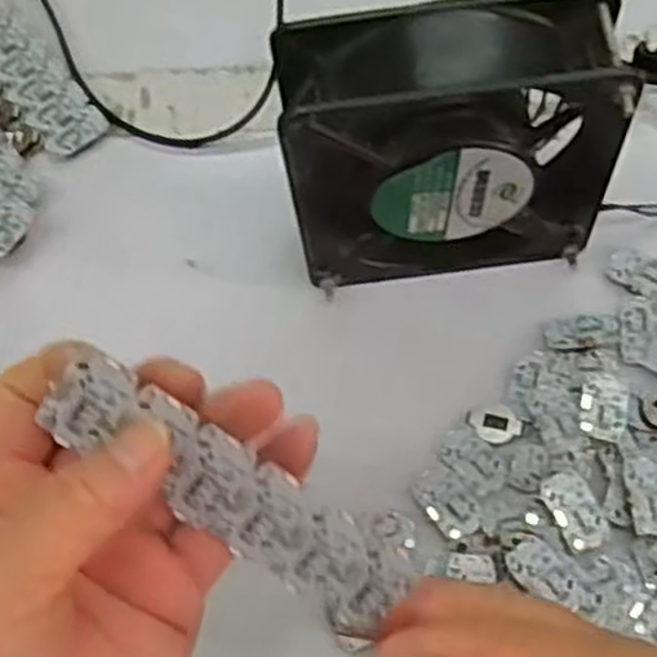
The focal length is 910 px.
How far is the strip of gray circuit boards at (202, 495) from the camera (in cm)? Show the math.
Edges: (61, 373), (393, 608)
Actual size ≈ 10.9 cm
Size in pixels = sqrt((393 - 61)^2 + (608 - 373)^2) = 407 px
Depth = focal length * actual size / size in pixels = 910 * 10.9 / 407 = 24.4 cm
